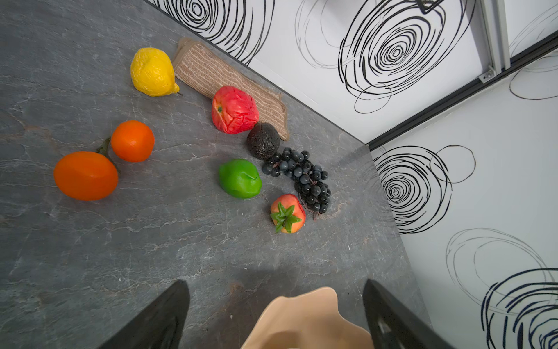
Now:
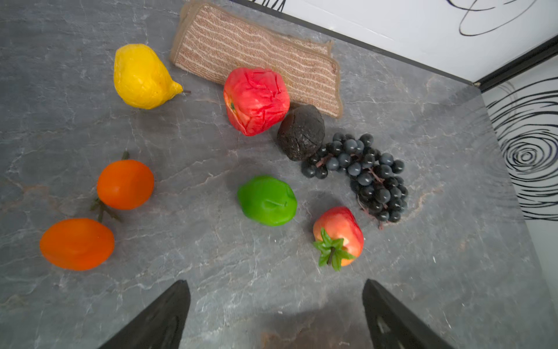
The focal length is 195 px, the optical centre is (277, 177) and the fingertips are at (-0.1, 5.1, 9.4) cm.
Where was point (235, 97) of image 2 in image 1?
[224, 102]
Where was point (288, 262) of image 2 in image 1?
[251, 231]
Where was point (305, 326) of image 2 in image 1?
[263, 282]
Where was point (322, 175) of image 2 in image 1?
[276, 174]
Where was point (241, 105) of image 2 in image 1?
[228, 108]
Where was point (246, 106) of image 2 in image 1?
[232, 109]
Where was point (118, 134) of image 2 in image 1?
[120, 107]
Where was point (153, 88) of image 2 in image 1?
[165, 80]
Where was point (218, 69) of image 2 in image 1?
[205, 85]
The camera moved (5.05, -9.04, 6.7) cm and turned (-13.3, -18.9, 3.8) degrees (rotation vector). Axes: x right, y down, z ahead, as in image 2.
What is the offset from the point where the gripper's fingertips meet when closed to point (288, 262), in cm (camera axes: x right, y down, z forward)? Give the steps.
Match in image 1: (251, 231)
Lens distortion: small
Corrected for the turn = (251, 231) rotated by (13.3, 18.9, -3.8) degrees = (318, 184)
Parallax in y = 184 − 262 = -78 px
Pixels from centre = 184 − 177 = 7 px
Depth = (focal length × move down − pixels from centre × move ahead) ÷ parallax = (195 × (-9.04) − 7 × 6.7) ÷ (-78) = (-1762.8 − 46.9) ÷ (-78) = -1809.7 ÷ (-78) = 23.2 cm
Right of the camera ≈ 1.3 cm
Down from the camera ≈ 9.4 cm
From the fingertips = (right, down, depth) − fingertips = (1.3, 9.4, 23.2) − (-0.1, 5.1, 9.4) = (1.4, 4.3, 13.8) cm
Would closing now pinch that exact spot? no
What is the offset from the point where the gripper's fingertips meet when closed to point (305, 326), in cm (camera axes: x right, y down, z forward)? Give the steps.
Match in image 1: (263, 282)
Lens distortion: small
Corrected for the turn = (263, 282) rotated by (13.3, 18.9, -3.8) degrees = (332, 230)
Parallax in y = 230 − 326 = -96 px
Pixels from centre = 230 − 177 = 53 px
Depth = (focal length × move down − pixels from centre × move ahead) ÷ parallax = (195 × (-9.04) − 53 × 6.7) ÷ (-96) = (-1762.8 − 355.1) ÷ (-96) = -2117.9 ÷ (-96) = 22.1 cm
Right of the camera ≈ 3.2 cm
Down from the camera ≈ 15.8 cm
From the fingertips = (right, down, depth) − fingertips = (3.2, 15.8, 22.1) − (-0.1, 5.1, 9.4) = (3.3, 10.7, 12.7) cm
Would closing now pinch that exact spot? no
